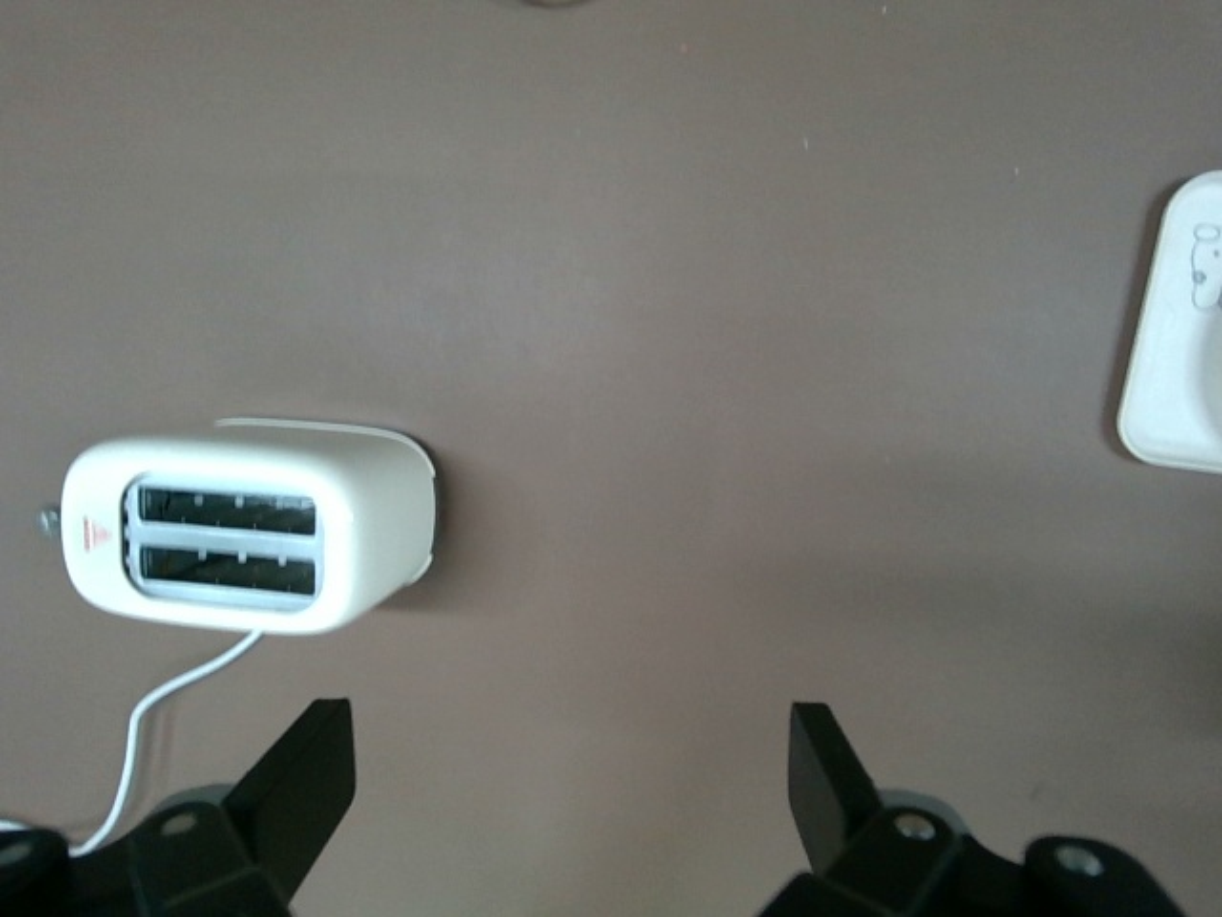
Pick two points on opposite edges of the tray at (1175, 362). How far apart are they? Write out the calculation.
Real size ≈ 20.2 cm
Edge pixels: (1168, 203), (1168, 467)
Apparent size = 467 - 203 = 264 px
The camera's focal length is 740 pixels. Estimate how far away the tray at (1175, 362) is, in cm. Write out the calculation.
Distance = focal length * real size / apparent size = 740 * 20.2 / 264 = 56.6 cm
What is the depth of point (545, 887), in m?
0.683
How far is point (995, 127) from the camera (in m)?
0.569
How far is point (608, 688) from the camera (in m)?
0.653
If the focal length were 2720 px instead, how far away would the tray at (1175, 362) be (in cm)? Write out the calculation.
Distance = focal length * real size / apparent size = 2720 * 20.2 / 264 = 208.1 cm
